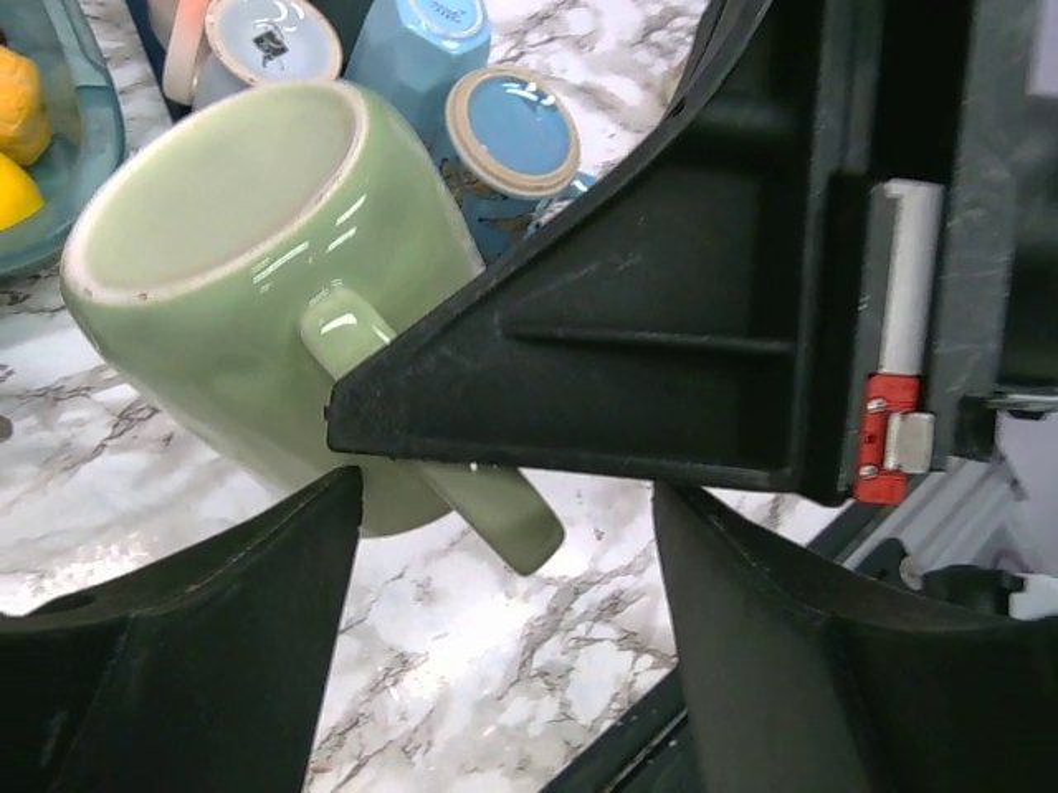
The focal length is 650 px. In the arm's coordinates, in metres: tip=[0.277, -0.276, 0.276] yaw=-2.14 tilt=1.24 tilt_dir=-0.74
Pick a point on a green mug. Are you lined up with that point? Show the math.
Green mug: at (255, 255)
Going straight down, the gripper lands at: (505, 486)
Gap right in the picture ~ -0.059 m
Gap up in the picture ~ 0.032 m
Picture right, in the arm's axes = (cos(yaw), sin(yaw)) = (cos(-2.14), sin(-2.14)) = (-0.539, -0.842)
Picture up, in the arm's axes = (-sin(yaw), cos(yaw)) = (0.842, -0.539)
Move = gap right * picture right + gap up * picture up = -0.059 * (-0.539, -0.842) + 0.032 * (0.842, -0.539) = (0.059, 0.032) m
Target = tip + move = (0.277, -0.276) + (0.059, 0.032) = (0.336, -0.244) m
Length of the move = sqrt(0.059**2 + 0.032**2) = 0.067 m
Lined up (within 0.02 m)? 0.067 >= 0.02, so no
